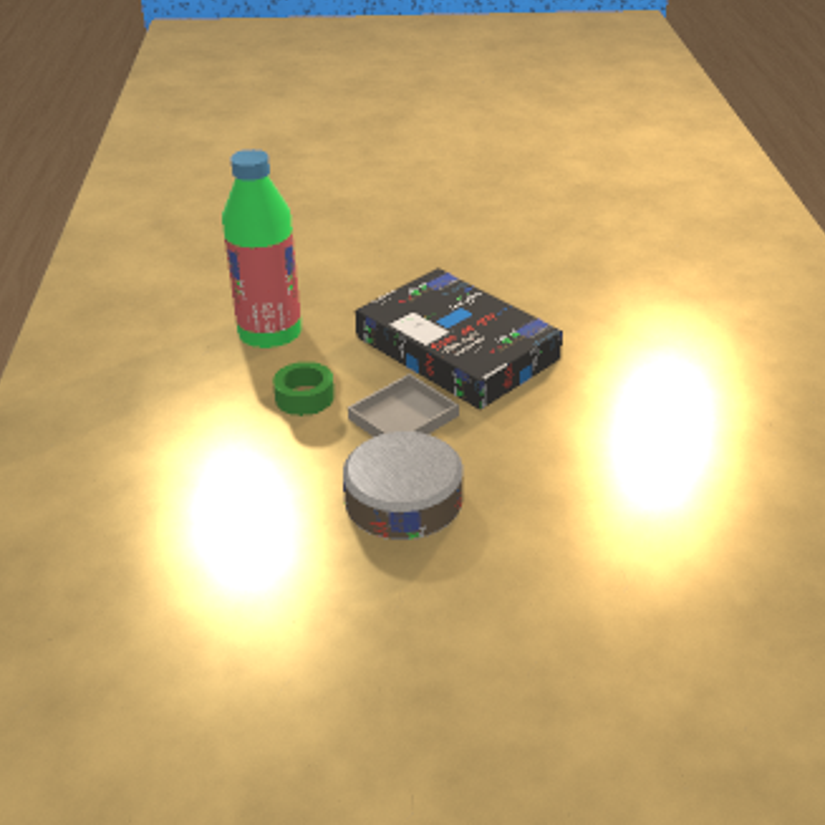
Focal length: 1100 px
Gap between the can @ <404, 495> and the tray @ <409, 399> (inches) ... 0.5
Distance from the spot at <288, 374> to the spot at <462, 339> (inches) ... 5.7
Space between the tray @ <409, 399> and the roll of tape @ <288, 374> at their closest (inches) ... 0.9
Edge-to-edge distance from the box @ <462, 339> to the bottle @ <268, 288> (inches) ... 2.0
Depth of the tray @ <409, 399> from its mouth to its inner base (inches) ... 0.4
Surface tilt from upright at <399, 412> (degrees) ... 90
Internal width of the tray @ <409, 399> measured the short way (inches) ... 2.1
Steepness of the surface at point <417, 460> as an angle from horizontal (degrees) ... 0
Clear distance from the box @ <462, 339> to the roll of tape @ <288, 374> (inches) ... 2.5
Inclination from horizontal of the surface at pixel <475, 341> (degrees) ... 0
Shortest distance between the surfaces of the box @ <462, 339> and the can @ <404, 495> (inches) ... 3.1
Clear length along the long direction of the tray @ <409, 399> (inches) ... 2.4
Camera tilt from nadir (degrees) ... 52
